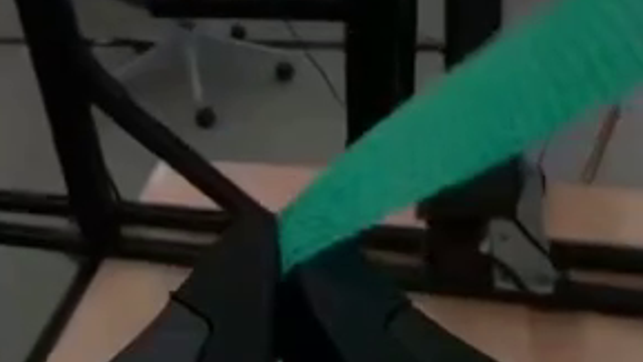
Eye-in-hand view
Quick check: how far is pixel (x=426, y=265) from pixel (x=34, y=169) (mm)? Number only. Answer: 1768
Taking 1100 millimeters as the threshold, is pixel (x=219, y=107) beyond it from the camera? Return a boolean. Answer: True
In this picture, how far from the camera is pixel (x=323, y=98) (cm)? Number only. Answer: 240.7
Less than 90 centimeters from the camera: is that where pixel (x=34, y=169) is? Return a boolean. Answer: False
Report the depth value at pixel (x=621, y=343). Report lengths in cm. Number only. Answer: 67.2
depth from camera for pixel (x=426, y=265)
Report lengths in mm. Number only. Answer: 727
